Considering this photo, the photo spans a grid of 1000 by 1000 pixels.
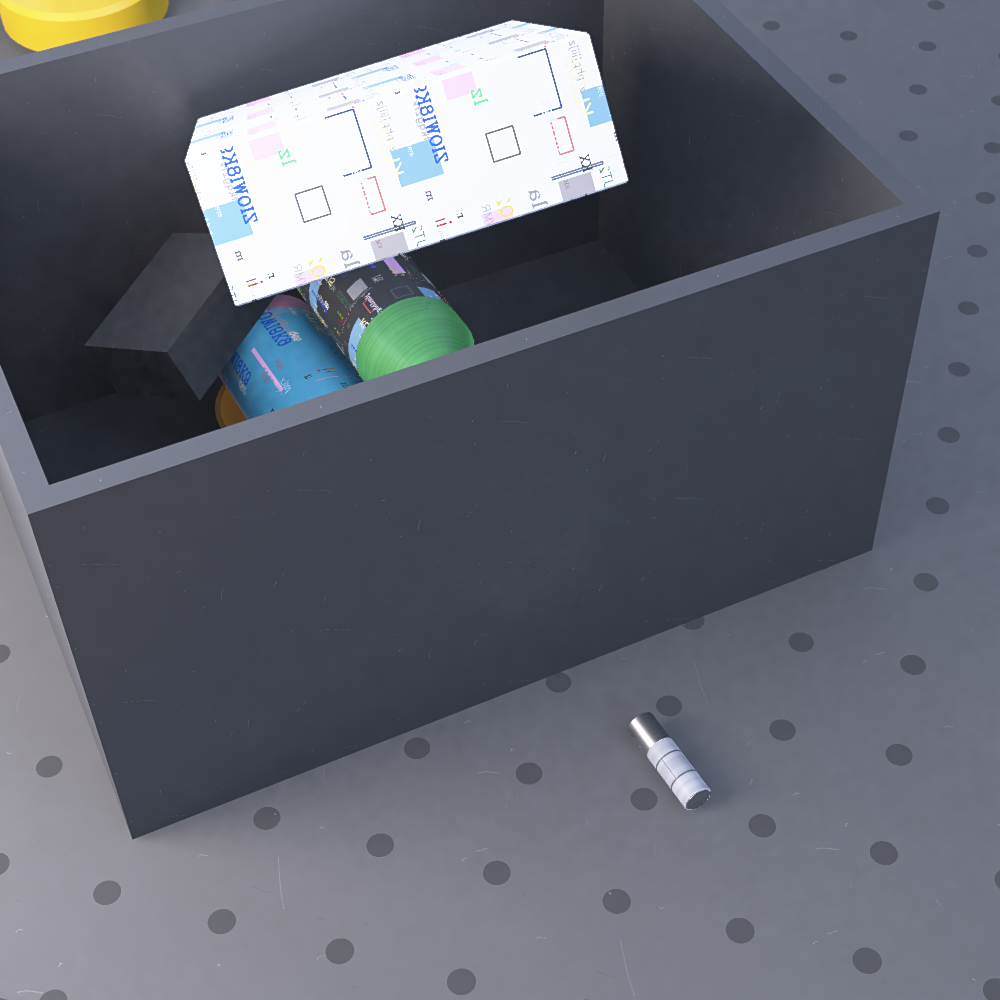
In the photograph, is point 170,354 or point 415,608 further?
point 170,354

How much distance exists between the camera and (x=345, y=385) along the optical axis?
33.58 inches

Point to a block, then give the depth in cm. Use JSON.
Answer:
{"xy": [174, 324], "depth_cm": 86.8}

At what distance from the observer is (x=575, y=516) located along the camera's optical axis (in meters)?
0.784

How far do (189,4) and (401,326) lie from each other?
57.4 centimetres

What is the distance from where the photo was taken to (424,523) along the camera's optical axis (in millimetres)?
742

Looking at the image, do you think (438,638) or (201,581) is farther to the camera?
(438,638)

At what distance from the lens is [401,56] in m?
0.887

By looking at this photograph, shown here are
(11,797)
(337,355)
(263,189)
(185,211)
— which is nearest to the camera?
(263,189)

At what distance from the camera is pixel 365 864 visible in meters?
0.791

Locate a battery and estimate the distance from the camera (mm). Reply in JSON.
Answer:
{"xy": [669, 761], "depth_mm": 809}

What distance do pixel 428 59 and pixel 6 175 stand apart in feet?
0.744

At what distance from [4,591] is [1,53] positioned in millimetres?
513

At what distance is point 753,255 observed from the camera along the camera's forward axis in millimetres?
734

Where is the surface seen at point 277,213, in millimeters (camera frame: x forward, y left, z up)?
(708, 90, 116)

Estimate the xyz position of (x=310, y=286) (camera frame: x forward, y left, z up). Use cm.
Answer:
(88.8, 9.6, 10.8)

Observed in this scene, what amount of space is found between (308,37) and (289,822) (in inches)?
15.64

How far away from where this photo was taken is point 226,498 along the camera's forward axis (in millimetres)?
681

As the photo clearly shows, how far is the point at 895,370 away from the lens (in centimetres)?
81.6
